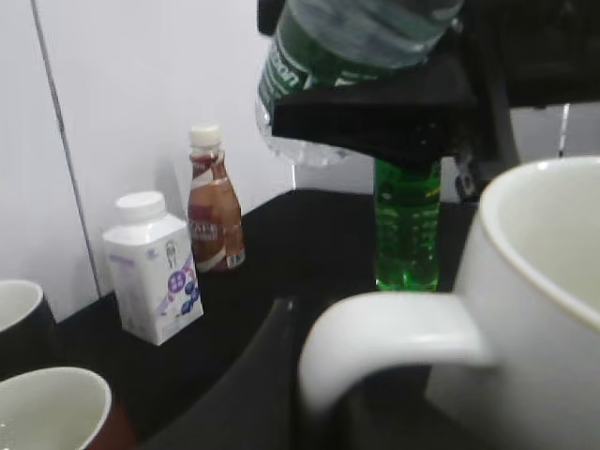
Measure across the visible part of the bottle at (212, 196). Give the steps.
True size ≈ 13.3 cm
Edge pixels: (205, 125), (220, 270)
Size in the image = √((220 - 205)² + (270 - 125)²) = 146 px
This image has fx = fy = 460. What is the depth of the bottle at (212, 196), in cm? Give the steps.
Distance from the camera = focal length × true size / size in the image = 460 × 13.3 / 146 = 41.9 cm
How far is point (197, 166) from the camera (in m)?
0.418
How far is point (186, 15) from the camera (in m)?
0.503
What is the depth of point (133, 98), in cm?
46.3
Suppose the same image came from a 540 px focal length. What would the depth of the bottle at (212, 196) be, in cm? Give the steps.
Distance from the camera = focal length × true size / size in the image = 540 × 13.3 / 146 = 49.2 cm
